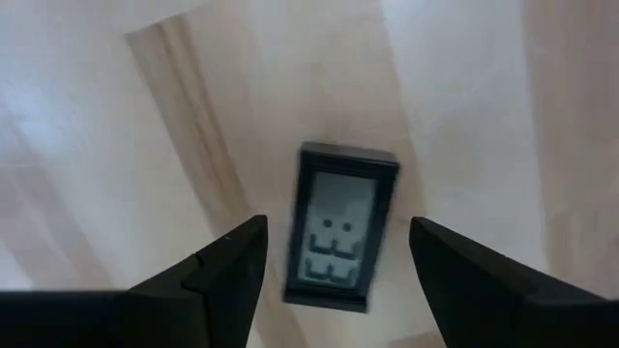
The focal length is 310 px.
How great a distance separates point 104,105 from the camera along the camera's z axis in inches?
4.63

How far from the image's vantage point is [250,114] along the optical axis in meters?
0.117

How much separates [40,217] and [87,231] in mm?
20

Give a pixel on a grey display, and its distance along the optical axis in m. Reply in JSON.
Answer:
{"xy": [339, 227], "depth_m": 0.115}

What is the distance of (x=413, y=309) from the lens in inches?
5.59

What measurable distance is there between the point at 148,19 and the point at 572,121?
0.511 ft

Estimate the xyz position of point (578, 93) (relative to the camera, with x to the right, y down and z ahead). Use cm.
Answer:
(9.6, -2.9, 11.2)

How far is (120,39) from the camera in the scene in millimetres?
110

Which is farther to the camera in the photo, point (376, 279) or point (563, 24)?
point (376, 279)

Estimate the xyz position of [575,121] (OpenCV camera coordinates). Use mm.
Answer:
(98, -20, 115)

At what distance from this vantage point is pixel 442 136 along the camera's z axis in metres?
0.118

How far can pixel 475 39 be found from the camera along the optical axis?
0.351 ft

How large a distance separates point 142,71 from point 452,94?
112 mm

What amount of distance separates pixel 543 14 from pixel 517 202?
0.068m

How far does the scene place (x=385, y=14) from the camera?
10.6 cm

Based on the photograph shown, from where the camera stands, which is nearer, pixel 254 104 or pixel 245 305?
pixel 245 305

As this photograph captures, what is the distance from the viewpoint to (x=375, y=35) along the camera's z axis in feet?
0.353
